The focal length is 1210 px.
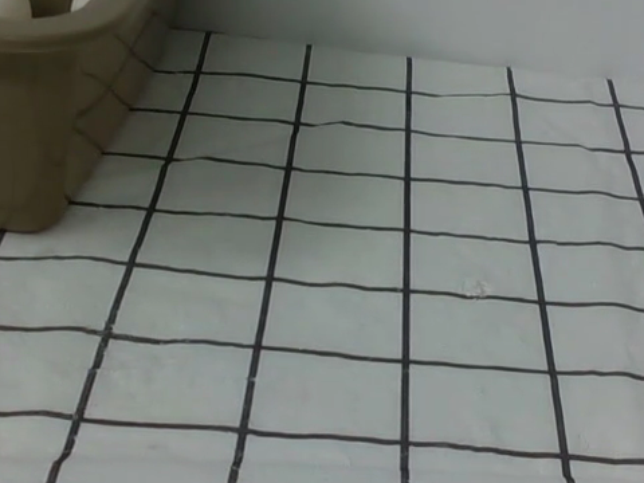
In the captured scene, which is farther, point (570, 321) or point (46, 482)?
point (570, 321)

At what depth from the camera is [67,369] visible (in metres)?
0.378

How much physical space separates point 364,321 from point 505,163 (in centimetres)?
13.2

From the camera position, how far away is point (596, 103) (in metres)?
0.560

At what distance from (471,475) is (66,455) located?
11.5 cm

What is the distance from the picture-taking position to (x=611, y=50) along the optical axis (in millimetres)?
576

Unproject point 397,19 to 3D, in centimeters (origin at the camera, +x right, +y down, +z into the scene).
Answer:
(3.6, -10.6, 58.4)

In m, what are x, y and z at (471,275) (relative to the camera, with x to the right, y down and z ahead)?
(0.054, 0.012, 0.435)

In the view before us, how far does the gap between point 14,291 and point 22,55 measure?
0.263ft

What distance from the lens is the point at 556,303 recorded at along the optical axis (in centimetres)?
42.3

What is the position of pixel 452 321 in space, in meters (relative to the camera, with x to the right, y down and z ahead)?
(0.044, 0.027, 0.410)

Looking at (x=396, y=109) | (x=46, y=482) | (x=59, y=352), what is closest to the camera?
(x=46, y=482)

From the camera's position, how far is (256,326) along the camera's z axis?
402mm

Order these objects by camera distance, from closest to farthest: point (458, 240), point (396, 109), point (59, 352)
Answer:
point (59, 352), point (458, 240), point (396, 109)

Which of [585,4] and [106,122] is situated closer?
[106,122]

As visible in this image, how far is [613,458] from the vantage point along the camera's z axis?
0.356m

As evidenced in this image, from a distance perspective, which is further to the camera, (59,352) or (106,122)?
(106,122)

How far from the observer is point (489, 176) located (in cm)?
49.7

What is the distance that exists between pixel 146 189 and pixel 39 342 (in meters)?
0.103

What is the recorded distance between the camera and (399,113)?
540 millimetres

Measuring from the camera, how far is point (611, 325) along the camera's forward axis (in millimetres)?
414

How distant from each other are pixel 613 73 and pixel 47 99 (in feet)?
0.968

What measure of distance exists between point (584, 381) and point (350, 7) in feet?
0.860
